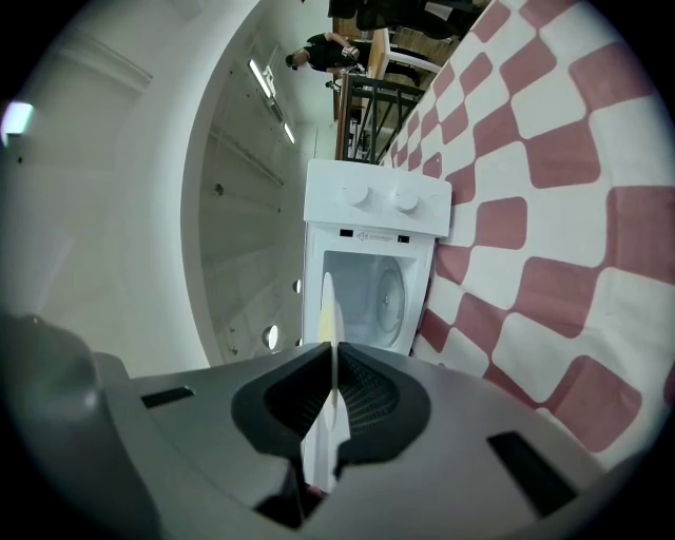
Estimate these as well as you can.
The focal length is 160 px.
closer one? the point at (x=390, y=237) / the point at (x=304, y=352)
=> point at (x=304, y=352)
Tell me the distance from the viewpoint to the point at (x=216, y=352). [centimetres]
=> 131
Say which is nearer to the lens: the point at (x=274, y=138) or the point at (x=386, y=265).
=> point at (x=386, y=265)
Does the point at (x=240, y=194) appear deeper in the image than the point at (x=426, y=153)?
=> Yes.
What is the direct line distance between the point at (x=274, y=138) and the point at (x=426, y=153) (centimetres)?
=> 533
